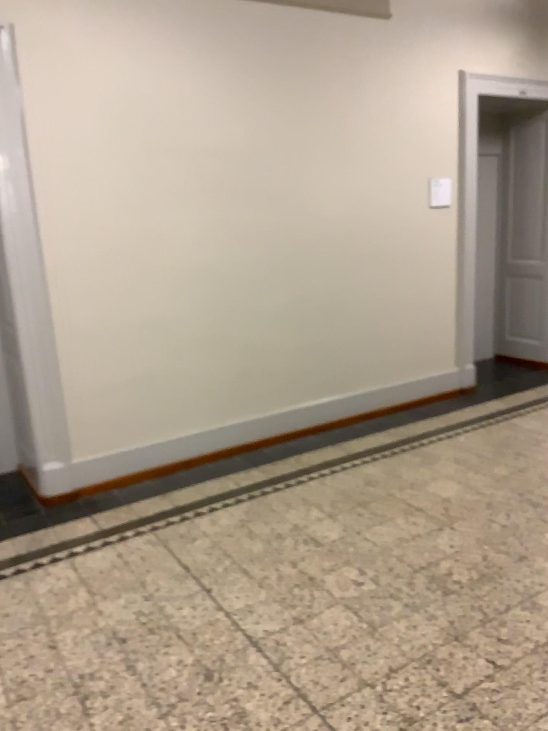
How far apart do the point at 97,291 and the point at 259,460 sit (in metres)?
1.47

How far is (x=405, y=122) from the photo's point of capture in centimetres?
447

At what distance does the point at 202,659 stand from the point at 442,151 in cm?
400

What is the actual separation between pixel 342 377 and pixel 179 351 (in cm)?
133

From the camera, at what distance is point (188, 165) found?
3.65 meters

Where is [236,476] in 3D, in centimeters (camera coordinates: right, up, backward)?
(-22, -73, -373)

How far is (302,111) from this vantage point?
4.01 m

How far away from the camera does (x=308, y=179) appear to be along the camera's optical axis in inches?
162

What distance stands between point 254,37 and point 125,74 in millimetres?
885

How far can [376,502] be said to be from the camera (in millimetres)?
3262

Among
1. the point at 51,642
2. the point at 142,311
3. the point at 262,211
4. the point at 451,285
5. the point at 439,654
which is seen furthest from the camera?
the point at 451,285

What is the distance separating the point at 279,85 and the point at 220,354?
1.75 meters

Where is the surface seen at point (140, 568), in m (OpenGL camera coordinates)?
(-0.60, -0.95, -2.75)

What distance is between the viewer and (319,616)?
7.71ft

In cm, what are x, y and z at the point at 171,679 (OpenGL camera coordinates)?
(-34, -109, -207)

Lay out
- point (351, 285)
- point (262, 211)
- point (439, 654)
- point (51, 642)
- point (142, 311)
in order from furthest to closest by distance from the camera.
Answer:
point (351, 285), point (262, 211), point (142, 311), point (51, 642), point (439, 654)

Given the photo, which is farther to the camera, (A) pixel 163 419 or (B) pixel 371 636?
(A) pixel 163 419

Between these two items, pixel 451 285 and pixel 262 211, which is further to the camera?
pixel 451 285

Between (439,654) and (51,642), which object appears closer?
(439,654)

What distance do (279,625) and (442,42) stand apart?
414 centimetres

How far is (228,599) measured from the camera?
2.49 m

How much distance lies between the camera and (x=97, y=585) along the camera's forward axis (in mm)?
2641

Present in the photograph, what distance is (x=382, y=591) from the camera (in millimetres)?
2490
